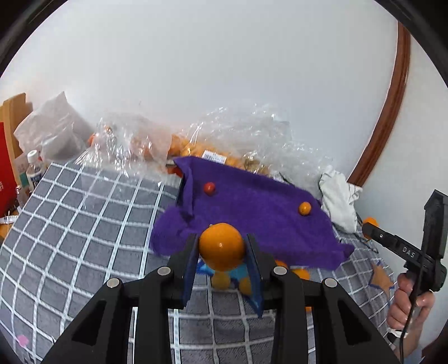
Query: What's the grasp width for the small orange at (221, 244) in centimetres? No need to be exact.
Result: 3 cm
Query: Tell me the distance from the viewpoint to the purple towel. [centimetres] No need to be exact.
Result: 36 cm
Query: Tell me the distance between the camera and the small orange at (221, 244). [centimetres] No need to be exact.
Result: 10 cm
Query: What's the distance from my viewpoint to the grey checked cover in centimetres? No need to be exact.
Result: 18 cm
